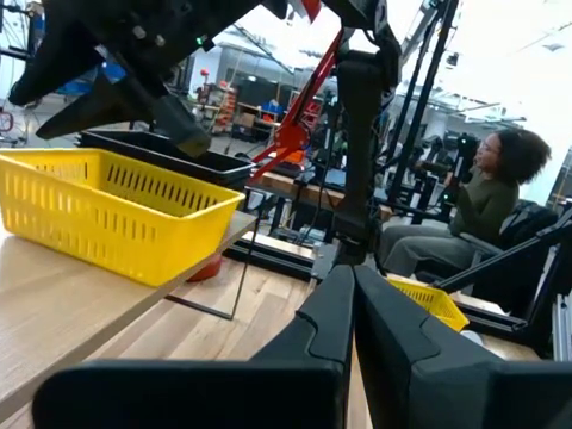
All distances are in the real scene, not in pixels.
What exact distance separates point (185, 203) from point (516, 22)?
171.67 inches

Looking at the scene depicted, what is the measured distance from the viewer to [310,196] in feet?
5.36

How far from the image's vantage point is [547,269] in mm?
628

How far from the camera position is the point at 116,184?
406 millimetres

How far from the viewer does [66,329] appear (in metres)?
0.21

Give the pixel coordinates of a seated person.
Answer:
[490,190]

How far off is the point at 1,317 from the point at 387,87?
1.621 feet

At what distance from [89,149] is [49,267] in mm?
165

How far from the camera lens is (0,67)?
11.443 feet

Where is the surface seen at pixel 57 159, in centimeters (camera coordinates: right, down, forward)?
(-19.6, -4.8, 35.1)

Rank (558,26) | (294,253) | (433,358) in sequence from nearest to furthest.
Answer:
(433,358), (294,253), (558,26)

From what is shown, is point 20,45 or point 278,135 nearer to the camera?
point 278,135

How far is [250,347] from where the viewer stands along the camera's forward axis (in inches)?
18.68

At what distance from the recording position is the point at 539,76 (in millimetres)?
3644

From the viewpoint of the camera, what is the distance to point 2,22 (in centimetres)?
339.3

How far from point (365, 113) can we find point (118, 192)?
13.91 inches

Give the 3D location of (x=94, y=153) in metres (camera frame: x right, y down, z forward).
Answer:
(-0.186, -0.060, 0.395)

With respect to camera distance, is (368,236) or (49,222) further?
(368,236)
